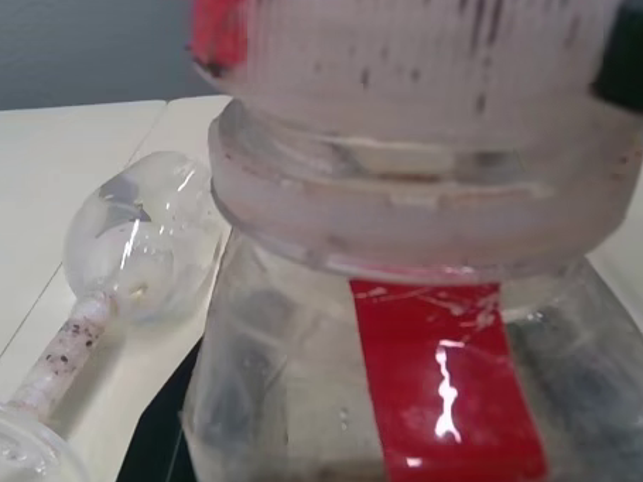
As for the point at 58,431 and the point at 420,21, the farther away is the point at 58,431.
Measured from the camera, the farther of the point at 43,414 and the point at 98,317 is the point at 98,317.
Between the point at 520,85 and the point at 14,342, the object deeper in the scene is the point at 14,342.
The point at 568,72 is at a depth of seven centimetres.
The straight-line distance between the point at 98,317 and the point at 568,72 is twenty-six centimetres.
